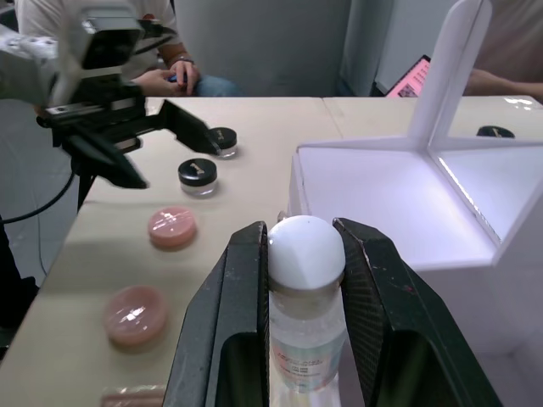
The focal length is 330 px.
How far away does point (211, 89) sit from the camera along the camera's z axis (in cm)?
103.2

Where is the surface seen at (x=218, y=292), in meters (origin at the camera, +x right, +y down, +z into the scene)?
(-0.011, 0.019, 0.068)

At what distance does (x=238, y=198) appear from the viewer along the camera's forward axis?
0.446 m

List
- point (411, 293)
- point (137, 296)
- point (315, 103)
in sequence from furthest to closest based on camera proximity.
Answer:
point (315, 103)
point (137, 296)
point (411, 293)

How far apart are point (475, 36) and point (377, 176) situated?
0.132 m

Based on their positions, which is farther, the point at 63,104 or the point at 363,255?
the point at 63,104

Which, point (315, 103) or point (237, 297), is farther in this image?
point (315, 103)

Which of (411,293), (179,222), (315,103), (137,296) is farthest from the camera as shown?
(315,103)

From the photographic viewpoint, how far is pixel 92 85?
0.820 ft

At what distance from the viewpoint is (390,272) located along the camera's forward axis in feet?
0.226

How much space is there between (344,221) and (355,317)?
0.089 feet

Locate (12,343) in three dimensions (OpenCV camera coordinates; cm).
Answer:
(-22.7, 12.6, 28.6)

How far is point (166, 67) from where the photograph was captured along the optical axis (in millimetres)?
1005

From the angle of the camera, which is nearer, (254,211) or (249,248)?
(249,248)

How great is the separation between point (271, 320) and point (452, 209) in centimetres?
21.2

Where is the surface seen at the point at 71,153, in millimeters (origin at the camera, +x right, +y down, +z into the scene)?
(-145, -33, 237)

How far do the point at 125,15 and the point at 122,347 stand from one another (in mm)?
262

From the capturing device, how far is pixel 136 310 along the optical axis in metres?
0.304

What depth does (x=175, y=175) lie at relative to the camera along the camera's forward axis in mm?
481

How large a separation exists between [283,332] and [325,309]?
0.017 m

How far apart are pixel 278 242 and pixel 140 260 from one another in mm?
312

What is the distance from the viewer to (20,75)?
0.938ft

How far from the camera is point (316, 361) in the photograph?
0.353 feet
